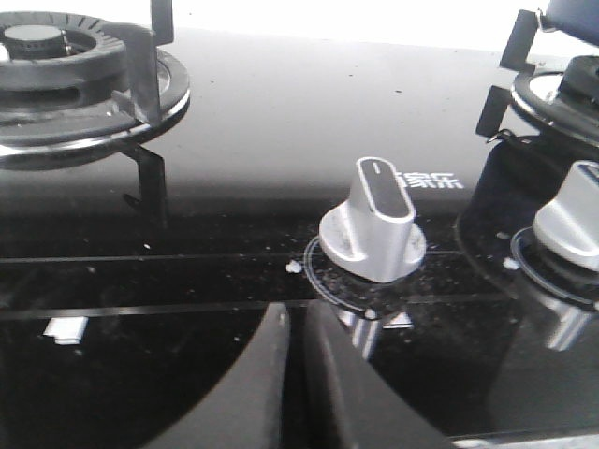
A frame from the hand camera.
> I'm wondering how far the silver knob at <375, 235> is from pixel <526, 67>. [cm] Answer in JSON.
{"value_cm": 32.5}
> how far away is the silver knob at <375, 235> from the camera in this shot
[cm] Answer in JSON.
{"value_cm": 16.5}
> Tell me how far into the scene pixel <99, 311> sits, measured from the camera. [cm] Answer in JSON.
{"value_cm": 16.3}
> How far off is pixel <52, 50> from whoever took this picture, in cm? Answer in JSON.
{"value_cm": 29.1}
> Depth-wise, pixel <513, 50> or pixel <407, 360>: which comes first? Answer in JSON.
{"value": "pixel <407, 360>"}
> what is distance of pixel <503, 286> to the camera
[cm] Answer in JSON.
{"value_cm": 19.6}
